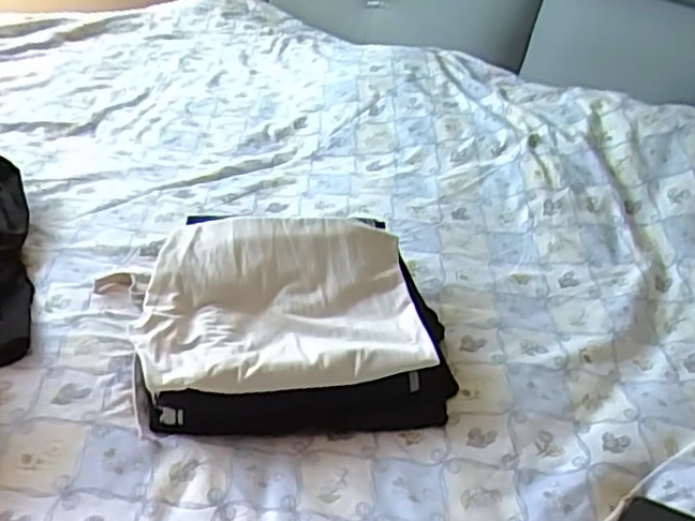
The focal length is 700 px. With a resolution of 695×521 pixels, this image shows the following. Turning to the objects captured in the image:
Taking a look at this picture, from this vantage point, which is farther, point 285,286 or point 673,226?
point 673,226

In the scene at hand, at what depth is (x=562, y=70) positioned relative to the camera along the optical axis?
5.573 ft

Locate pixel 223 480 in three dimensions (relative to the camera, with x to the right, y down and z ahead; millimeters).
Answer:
(-117, 207, 658)

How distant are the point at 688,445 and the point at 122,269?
705mm

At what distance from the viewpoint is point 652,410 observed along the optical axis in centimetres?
80.0

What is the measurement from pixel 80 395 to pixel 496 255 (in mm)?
602

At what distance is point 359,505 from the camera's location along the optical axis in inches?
25.93

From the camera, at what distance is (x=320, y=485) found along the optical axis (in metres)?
0.68

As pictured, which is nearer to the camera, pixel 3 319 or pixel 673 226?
pixel 3 319

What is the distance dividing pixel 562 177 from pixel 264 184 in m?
0.49

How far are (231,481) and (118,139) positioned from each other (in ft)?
2.61

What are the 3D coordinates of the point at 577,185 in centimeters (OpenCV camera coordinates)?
(37.2, -12.1, 113.3)

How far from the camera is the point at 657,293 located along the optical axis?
0.99m

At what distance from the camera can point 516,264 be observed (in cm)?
101.6

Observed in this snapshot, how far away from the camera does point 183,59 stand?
1629mm

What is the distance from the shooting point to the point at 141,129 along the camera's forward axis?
4.282 ft

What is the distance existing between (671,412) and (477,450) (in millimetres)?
247

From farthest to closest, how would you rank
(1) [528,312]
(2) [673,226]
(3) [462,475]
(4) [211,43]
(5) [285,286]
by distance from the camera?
(4) [211,43]
(2) [673,226]
(1) [528,312]
(5) [285,286]
(3) [462,475]

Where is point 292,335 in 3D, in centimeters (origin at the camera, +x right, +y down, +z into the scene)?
(-6.0, 8.1, 76.0)

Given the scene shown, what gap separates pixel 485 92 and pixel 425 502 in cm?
92.9

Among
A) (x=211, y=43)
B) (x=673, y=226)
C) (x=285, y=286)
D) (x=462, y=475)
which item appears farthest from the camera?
(x=211, y=43)

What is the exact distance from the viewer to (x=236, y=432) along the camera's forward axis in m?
0.72

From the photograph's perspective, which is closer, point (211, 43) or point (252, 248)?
point (252, 248)
